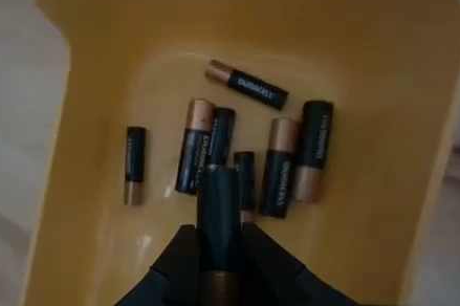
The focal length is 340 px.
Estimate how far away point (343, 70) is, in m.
0.163
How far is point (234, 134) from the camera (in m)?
0.183
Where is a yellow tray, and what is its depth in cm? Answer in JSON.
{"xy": [360, 46], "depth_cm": 14.2}
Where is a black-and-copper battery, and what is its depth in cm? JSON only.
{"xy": [197, 125], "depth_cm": 17.7}
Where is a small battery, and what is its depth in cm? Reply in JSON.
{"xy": [223, 113], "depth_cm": 17.6}
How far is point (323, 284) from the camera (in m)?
0.066
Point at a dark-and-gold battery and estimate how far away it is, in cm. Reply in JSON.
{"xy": [319, 108], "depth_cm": 16.0}
